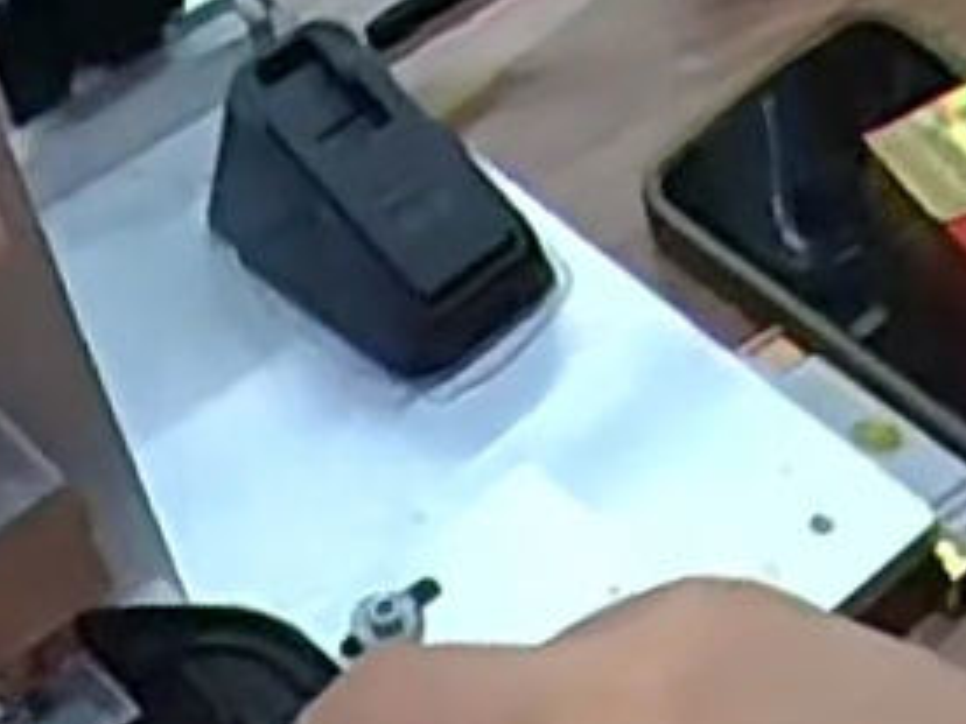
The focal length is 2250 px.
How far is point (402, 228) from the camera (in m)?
0.421
